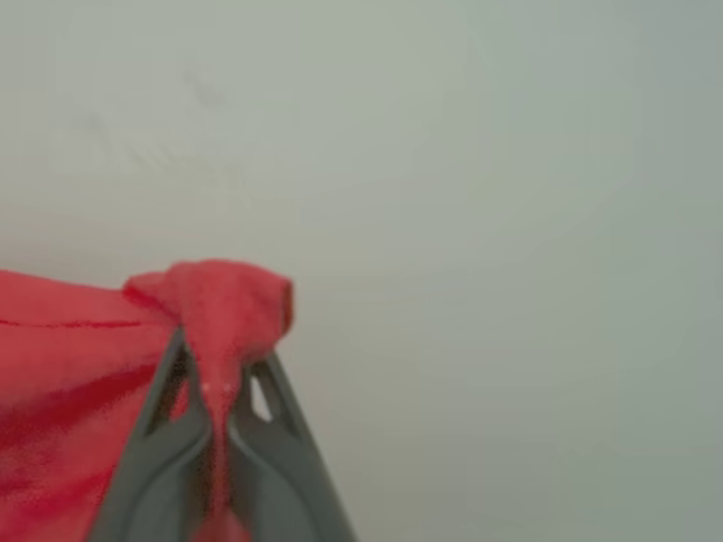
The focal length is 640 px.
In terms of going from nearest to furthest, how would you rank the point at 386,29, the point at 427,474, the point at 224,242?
the point at 386,29, the point at 224,242, the point at 427,474

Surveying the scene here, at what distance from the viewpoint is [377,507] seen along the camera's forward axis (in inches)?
11.02

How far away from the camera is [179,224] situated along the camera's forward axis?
238 mm

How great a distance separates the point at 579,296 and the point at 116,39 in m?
0.18

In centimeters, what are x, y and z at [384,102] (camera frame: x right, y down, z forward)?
(0.7, -5.5, 21.7)

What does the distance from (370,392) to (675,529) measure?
0.416 ft

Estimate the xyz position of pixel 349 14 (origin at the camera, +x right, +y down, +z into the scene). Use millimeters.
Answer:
(-5, -81, 209)

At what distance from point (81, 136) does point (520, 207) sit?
0.521 ft

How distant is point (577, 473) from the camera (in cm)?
26.3

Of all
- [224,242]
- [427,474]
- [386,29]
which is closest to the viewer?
[386,29]

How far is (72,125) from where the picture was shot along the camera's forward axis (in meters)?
0.23

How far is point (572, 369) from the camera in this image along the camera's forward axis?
24.7 cm

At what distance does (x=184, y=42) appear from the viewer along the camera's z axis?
214 millimetres

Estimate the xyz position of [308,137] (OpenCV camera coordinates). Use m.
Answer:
(-0.019, -0.046, 0.223)

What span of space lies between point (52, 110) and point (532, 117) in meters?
0.17

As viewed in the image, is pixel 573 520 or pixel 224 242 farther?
pixel 573 520

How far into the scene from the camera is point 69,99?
223 millimetres

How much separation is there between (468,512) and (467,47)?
0.597 feet

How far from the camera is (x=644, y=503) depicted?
266 mm

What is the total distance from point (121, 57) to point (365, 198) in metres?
0.10

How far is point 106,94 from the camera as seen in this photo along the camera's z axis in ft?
0.73

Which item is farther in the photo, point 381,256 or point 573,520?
point 573,520

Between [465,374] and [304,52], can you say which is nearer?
[304,52]
